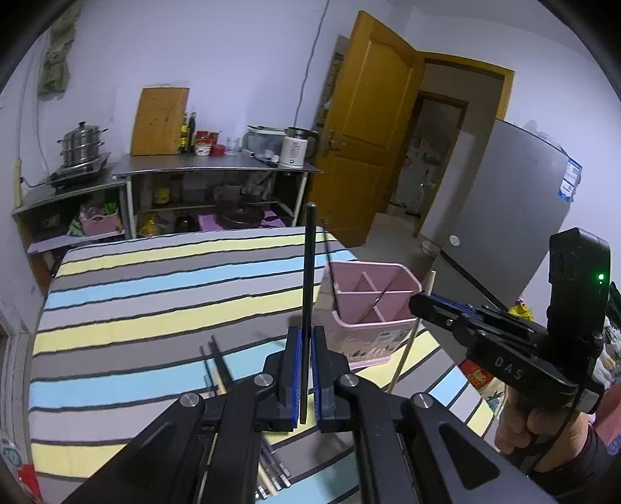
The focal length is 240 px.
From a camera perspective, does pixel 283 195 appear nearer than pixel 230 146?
No

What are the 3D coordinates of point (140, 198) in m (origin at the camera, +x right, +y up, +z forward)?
(-0.983, 0.428, 1.105)

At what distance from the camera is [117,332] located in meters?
0.280

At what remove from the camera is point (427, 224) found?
282.1cm

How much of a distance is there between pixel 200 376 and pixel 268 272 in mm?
269

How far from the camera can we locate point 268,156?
1.354m

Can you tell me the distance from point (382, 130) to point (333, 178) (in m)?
0.580

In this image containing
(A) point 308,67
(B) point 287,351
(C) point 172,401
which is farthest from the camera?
(A) point 308,67

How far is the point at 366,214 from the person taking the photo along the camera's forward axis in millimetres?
2055

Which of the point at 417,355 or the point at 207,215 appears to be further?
the point at 207,215

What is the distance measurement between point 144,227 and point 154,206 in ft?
0.480

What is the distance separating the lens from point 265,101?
1.306m

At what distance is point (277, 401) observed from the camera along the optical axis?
73mm

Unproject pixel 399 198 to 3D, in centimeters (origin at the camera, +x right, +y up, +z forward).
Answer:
(148.7, 116.4, 352.2)

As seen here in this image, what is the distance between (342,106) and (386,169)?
758 mm

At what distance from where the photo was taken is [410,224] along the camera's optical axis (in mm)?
3375

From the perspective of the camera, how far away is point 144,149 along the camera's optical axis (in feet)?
3.402

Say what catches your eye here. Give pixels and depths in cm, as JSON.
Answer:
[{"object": "bench", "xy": [136, 310], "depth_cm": 32.7}, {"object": "black chopstick", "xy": [309, 279], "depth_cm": 10.1}]
